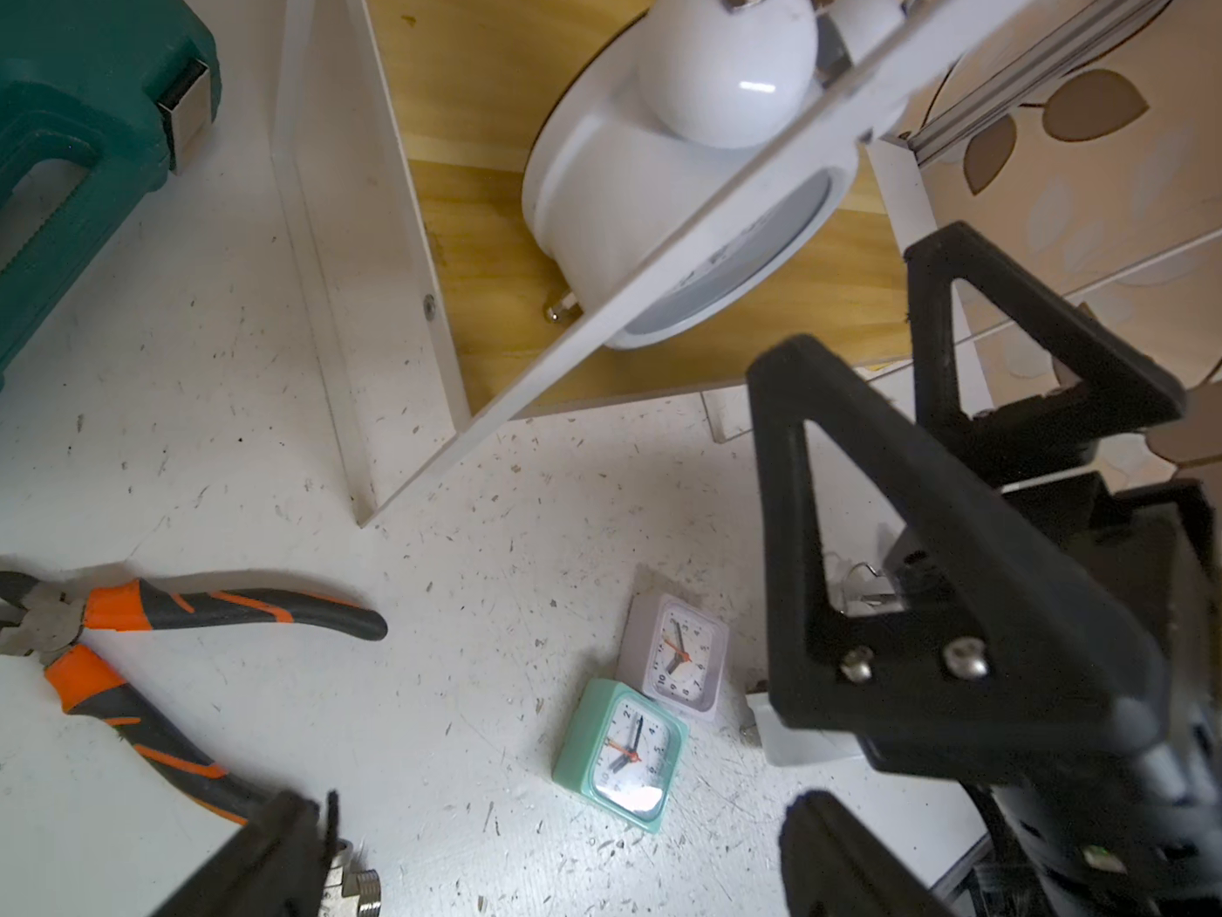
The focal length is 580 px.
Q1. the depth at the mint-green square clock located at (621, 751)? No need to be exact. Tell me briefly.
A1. Somewhere near 317 millimeters.

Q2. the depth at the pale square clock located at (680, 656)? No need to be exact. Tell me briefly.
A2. Somewhere near 359 millimeters.

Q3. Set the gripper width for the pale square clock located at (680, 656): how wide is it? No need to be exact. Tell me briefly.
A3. It measures about 69 millimeters.

